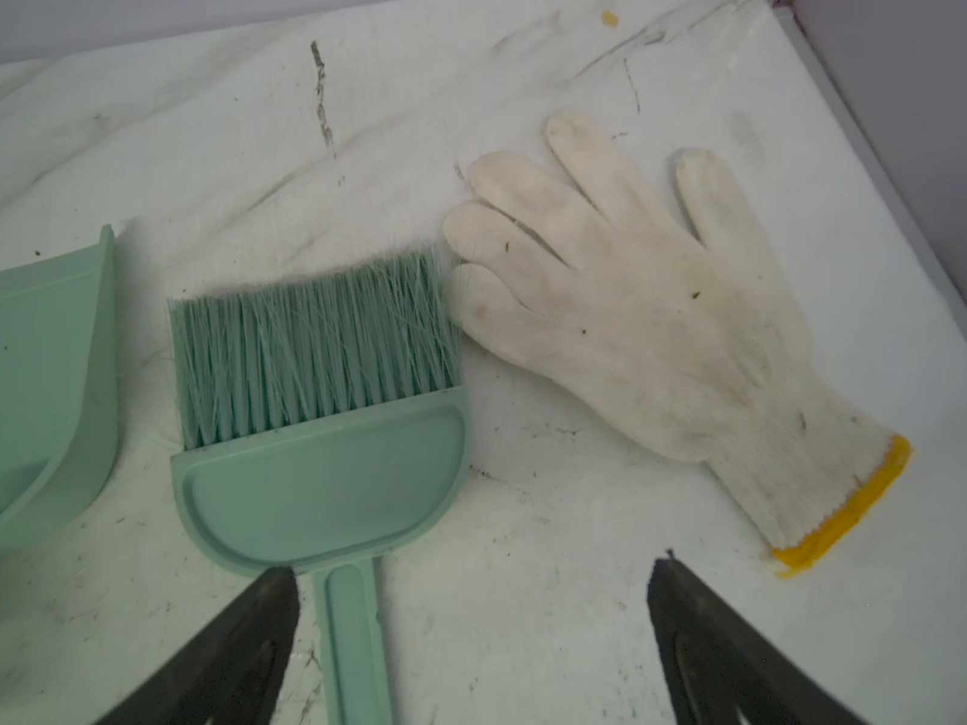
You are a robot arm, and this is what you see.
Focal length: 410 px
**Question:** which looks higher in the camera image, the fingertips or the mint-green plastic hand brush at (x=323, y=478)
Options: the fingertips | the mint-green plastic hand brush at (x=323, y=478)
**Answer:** the mint-green plastic hand brush at (x=323, y=478)

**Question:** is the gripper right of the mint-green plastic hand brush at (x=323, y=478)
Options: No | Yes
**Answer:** Yes

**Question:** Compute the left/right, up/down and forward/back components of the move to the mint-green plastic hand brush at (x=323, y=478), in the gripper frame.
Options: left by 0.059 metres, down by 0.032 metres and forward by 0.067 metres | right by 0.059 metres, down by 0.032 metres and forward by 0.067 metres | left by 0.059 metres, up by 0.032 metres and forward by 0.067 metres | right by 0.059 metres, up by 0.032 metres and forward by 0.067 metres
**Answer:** left by 0.059 metres, down by 0.032 metres and forward by 0.067 metres

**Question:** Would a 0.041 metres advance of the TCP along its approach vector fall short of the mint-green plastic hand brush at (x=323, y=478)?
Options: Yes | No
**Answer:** Yes

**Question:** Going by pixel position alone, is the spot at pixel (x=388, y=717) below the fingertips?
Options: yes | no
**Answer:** yes

